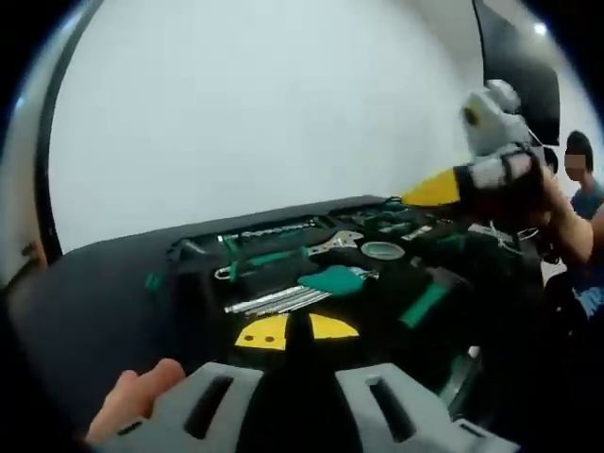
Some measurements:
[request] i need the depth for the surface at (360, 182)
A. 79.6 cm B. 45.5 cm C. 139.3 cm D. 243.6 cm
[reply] A
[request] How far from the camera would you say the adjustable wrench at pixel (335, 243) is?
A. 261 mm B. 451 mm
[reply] A
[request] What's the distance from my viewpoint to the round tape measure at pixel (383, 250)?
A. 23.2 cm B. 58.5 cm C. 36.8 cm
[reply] A
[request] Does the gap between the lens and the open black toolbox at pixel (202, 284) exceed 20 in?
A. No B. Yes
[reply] A
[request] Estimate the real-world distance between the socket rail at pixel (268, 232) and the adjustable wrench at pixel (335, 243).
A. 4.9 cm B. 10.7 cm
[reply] B
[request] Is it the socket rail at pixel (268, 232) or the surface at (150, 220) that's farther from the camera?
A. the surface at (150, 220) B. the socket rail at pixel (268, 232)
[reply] A
